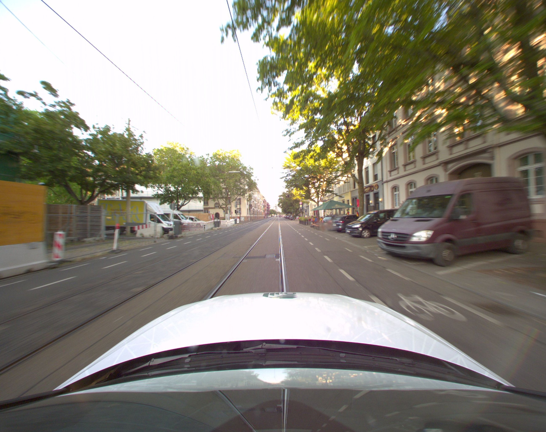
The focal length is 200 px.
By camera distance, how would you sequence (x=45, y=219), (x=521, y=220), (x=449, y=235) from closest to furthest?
1. (x=449, y=235)
2. (x=521, y=220)
3. (x=45, y=219)

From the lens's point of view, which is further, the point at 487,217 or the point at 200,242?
the point at 200,242

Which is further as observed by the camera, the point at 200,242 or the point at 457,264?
the point at 200,242

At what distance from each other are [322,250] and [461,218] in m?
4.81

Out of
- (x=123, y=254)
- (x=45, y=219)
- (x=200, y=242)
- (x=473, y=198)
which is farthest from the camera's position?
(x=200, y=242)

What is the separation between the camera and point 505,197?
6707 mm

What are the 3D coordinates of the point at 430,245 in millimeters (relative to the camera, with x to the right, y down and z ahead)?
(4350, 849, 5784)

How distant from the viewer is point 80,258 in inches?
355

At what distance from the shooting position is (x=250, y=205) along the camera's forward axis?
75.7 metres

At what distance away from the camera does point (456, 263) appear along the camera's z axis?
6072mm

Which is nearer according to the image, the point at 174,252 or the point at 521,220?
the point at 521,220

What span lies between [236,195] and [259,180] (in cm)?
1109

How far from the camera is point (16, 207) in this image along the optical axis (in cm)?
672

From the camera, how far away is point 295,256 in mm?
7766

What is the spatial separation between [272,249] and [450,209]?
6412mm

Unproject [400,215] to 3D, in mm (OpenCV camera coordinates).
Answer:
(4488, 7, 7391)

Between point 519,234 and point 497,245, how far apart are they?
109 centimetres

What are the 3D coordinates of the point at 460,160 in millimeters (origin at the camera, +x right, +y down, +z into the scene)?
(10611, -3085, 11784)

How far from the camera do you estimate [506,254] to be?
267 inches

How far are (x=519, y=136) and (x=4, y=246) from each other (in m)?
14.7

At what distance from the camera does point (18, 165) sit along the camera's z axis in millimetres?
13296

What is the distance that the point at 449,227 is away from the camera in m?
5.95

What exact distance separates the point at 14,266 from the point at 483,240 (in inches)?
585
